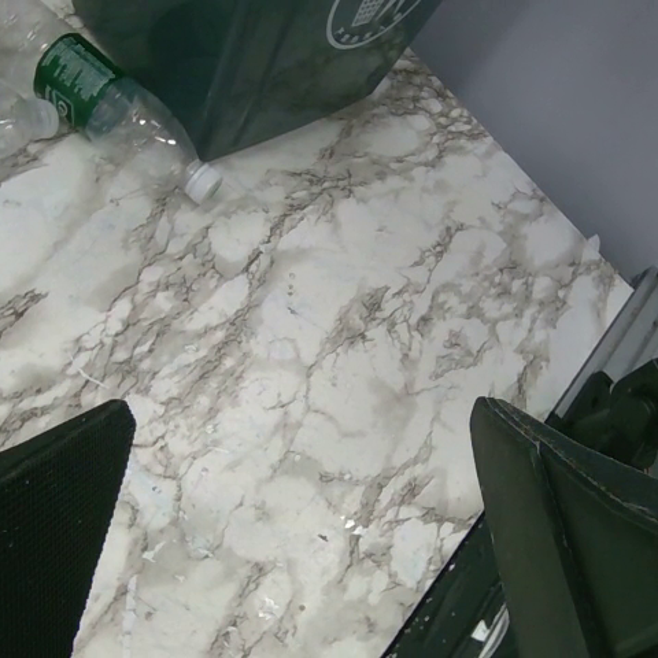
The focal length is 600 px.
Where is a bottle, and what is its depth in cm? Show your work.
Pixel: (51, 62)
Edges: (76, 126), (121, 71)
Size in the image = √((121 - 76)² + (126 - 71)²) = 71 px
Real size ≈ 5.9 cm
Distance = focal length · real size / size in the image = 600 · 5.9 / 71 = 49.9 cm
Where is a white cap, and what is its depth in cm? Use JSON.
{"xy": [204, 181], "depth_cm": 50.3}
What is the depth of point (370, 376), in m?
0.543
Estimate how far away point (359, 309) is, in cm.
56.7
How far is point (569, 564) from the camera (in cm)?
9.2
